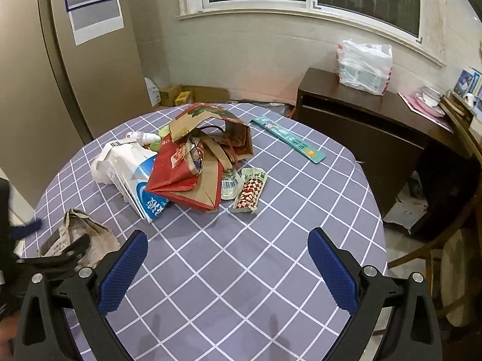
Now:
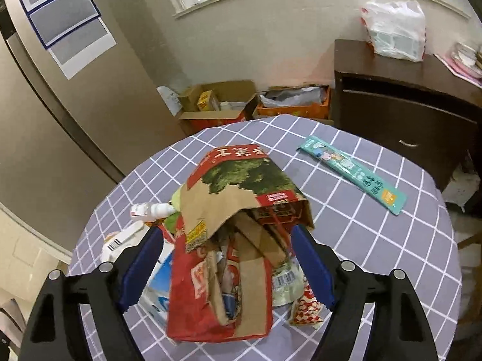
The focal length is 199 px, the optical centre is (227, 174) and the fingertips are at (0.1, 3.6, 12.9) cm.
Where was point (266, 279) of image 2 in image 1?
[218, 172]
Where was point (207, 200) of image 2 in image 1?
[190, 119]
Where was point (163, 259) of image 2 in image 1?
[149, 157]
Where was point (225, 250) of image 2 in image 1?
[196, 143]
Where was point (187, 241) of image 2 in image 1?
[172, 139]
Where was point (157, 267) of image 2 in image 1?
[144, 160]
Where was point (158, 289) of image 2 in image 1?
[140, 175]
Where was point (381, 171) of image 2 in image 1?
[308, 140]
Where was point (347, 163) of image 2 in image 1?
[283, 131]
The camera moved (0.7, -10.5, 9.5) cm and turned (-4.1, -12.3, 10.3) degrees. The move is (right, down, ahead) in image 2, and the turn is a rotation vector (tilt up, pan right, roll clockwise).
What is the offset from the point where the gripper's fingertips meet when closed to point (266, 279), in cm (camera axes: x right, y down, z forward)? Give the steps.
Match in image 1: (218, 172)
Lens distortion: too large to triangulate
Depth by eye ~ 14.0 cm
Right of the camera ~ 3.0 cm
Down from the camera ~ 8.3 cm
Offset = (right, down, depth) - fingertips = (3.0, 8.3, 14.0) - (0.1, 3.6, 12.9) = (2.9, 4.7, 1.1) cm
Between the fingers? no
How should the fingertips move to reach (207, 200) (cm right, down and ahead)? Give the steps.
Match in image 1: (190, 119)
Lens distortion: small
Corrected for the turn = (190, 119) rotated by (4.1, 12.3, -10.3) degrees = (222, 109)
Shift in y = 109 - 200 = -91 px
Pixels from centre = 109 - 174 = -65 px
Depth = (focal length * move down - pixels from centre * move ahead) / shift = (199 * (-10.5) - (-65) * 9.5) / (-91) = (-2089.5 - (-617.5)) / (-91) = -1472 / (-91) = 16.2 cm
Right of the camera = (x - centre x) * depth / focal length = (207 - 227) * 16.2 / 199 = -1.6 cm
Down from the camera = (y - centre y) * depth / focal length = (200 - 174) * 16.2 / 199 = 2.1 cm
Offset = (right, down, depth) - fingertips = (-1.6, 2.1, 16.2) - (0.1, 3.6, 12.9) = (-1.7, -1.5, 3.3) cm
Between the fingers? no
